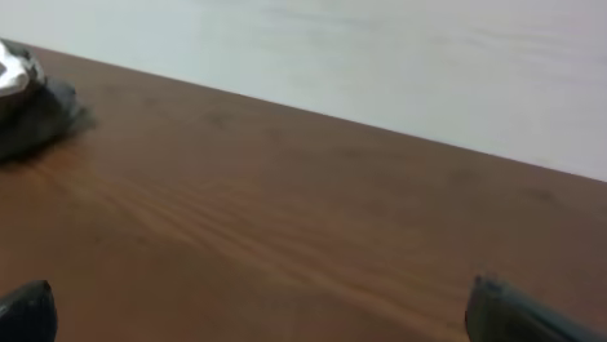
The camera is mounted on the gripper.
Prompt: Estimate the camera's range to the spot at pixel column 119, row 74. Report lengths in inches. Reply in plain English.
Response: From where the picture was taken, the spot at pixel column 119, row 74 is about 27.7 inches away.

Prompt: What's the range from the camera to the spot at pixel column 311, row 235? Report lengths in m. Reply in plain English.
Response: The spot at pixel column 311, row 235 sits 0.395 meters from the camera.

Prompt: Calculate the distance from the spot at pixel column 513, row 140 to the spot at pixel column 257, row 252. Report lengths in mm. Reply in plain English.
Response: In the real scene, the spot at pixel column 513, row 140 and the spot at pixel column 257, row 252 are separated by 386 millimeters, point to point.

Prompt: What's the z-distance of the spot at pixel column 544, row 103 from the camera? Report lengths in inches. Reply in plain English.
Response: The spot at pixel column 544, row 103 lies at roughly 21.1 inches from the camera.

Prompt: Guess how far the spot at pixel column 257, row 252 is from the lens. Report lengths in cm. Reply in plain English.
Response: The spot at pixel column 257, row 252 has a depth from the camera of 36.5 centimeters.

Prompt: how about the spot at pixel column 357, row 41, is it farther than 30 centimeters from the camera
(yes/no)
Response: Yes

